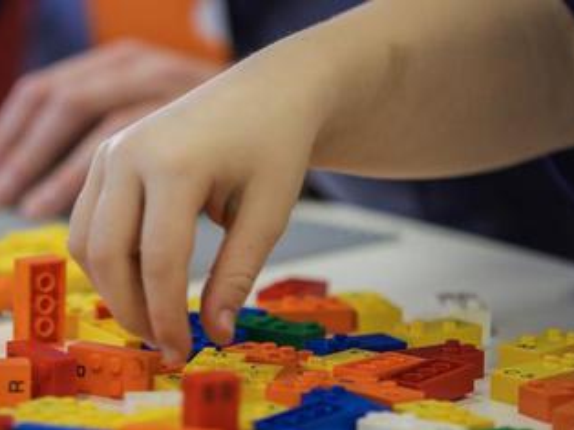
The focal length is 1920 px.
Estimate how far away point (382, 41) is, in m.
0.64
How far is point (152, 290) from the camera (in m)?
0.57
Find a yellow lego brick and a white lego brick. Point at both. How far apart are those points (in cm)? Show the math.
Yellow lego brick: at (532, 374), depth ~ 60.8 cm
White lego brick: at (150, 399), depth ~ 57.7 cm
Offset in the image plane ~ 12.0 cm
Depth offset = 60.8 - 57.7 = 3.1 cm
Distance = sqrt(offset in the image plane**2 + depth offset**2) = sqrt(12.0**2 + 3.1**2) = 12.4 cm
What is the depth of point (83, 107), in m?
1.01
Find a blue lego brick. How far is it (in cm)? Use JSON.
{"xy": [355, 343], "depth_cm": 64.0}
